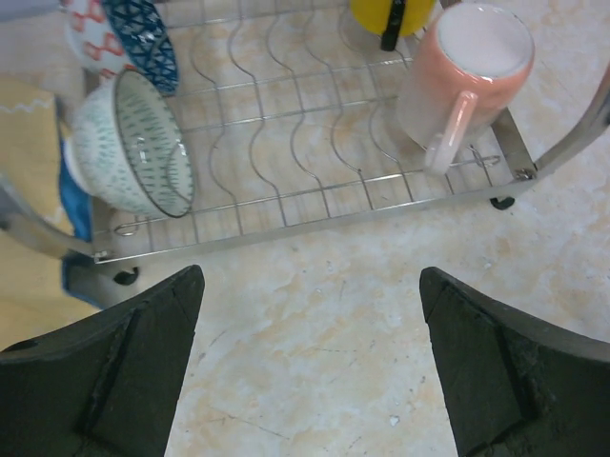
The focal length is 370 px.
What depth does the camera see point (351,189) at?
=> About 38.2 centimetres.
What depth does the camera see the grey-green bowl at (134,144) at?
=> About 31.3 centimetres.
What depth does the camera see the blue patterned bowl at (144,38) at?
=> About 36.5 centimetres.
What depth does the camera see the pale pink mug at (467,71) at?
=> About 26.0 centimetres.
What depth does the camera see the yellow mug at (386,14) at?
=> About 34.7 centimetres.
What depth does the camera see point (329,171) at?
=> About 38.7 centimetres.
